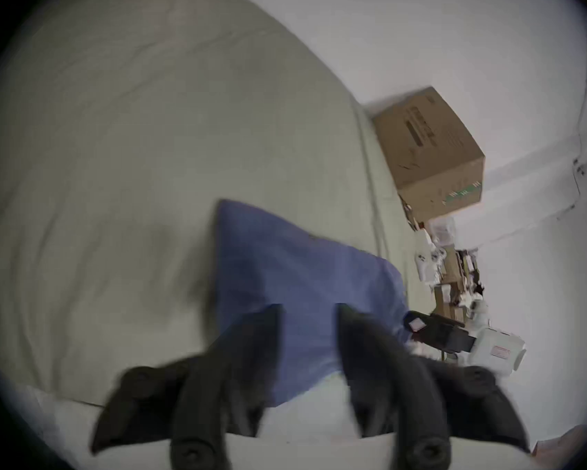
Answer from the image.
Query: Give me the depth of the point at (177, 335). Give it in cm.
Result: 11.3 cm
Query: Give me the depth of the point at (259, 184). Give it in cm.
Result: 21.3 cm
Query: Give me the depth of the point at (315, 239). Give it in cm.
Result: 24.7 cm
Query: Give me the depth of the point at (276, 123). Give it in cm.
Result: 26.9 cm
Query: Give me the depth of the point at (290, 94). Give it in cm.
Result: 33.7 cm
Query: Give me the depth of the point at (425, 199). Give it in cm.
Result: 90.9 cm
